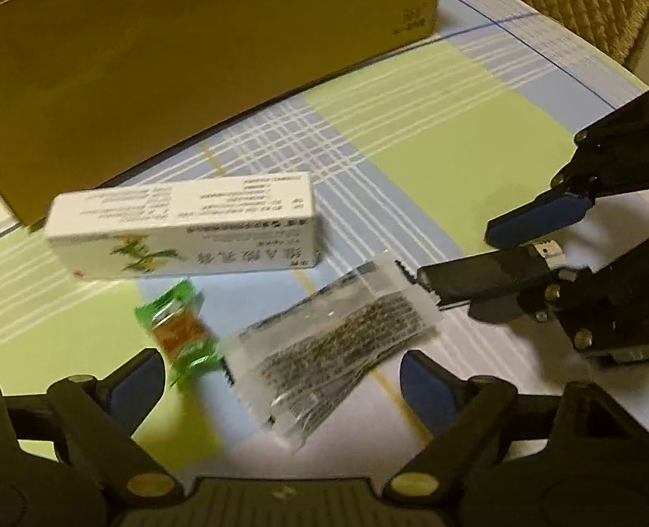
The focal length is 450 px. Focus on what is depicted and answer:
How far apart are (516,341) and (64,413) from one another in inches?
7.34

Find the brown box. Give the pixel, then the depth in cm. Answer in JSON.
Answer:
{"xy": [187, 38], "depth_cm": 20.0}

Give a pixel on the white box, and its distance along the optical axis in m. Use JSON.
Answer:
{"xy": [187, 232], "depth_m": 0.186}

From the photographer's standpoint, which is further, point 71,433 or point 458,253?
point 458,253

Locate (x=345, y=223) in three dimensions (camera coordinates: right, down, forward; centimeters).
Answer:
(1.1, -2.0, 23.2)

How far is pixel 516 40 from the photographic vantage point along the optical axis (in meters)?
0.344

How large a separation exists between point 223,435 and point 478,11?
41.4 centimetres

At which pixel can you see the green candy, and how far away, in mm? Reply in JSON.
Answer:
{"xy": [178, 331], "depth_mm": 181}

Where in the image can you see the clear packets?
(338, 340)

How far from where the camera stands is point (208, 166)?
25.1 centimetres

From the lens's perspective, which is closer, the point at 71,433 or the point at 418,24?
the point at 71,433

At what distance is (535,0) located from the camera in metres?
0.704

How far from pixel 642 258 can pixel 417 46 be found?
26.4 centimetres

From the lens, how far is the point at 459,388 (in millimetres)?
109

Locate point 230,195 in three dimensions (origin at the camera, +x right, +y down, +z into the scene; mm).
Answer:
(-40, -29, 190)

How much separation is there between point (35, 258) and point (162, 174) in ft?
0.290

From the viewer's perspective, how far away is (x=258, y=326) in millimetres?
178

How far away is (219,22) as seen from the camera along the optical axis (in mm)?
204

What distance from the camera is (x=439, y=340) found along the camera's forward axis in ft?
0.646

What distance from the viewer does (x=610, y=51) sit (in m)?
0.631
